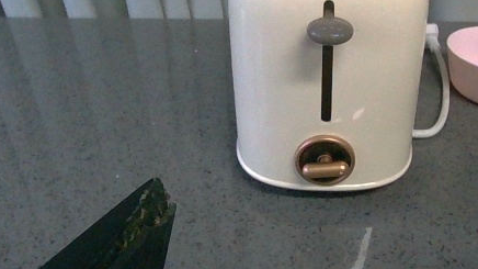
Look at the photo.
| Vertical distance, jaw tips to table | 153 millimeters |
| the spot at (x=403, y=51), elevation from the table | 115 millimeters |
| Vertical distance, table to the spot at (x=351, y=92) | 91 millimeters |
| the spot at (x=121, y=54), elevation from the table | 0 millimeters |
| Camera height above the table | 222 millimeters |
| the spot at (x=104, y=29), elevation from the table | 0 millimeters |
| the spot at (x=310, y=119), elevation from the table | 73 millimeters |
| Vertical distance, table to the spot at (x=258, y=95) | 86 millimeters |
